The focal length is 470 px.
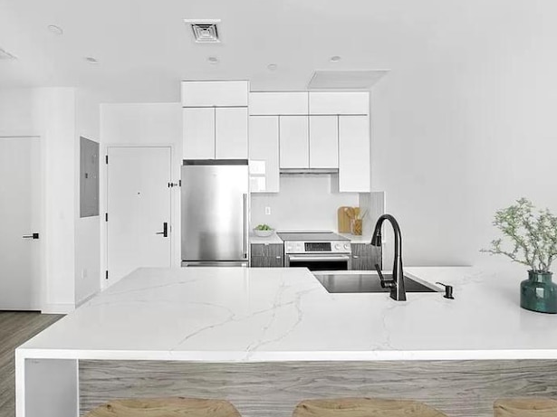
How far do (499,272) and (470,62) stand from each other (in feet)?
4.33

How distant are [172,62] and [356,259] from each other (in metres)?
2.45

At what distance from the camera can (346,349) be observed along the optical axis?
1246 millimetres

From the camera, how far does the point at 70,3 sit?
280 cm

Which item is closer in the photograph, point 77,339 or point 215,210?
point 77,339

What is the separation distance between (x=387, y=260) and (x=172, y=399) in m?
3.61

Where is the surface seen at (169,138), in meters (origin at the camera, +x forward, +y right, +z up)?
(5.54, -1.31, 0.84)

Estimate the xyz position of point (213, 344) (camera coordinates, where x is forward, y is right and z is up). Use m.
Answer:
(1.26, -0.18, -0.36)

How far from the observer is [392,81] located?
429 cm

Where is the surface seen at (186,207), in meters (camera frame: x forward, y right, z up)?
(4.44, -0.89, 0.01)

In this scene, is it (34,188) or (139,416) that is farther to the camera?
(34,188)

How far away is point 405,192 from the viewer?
403cm

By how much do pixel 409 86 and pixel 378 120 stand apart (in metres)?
0.79

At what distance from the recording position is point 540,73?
2.27 meters

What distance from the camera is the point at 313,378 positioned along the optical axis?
160 centimetres

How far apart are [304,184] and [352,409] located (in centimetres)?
413

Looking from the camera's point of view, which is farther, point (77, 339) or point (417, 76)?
point (417, 76)

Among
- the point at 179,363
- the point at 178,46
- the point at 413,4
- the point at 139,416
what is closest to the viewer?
the point at 139,416

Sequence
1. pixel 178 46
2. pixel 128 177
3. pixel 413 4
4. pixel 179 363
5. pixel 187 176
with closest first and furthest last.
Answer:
pixel 179 363 → pixel 413 4 → pixel 178 46 → pixel 187 176 → pixel 128 177

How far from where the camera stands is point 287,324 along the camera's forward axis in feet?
4.83

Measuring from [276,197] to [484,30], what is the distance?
9.45ft

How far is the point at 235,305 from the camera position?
1.71m

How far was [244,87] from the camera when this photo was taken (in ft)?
15.0
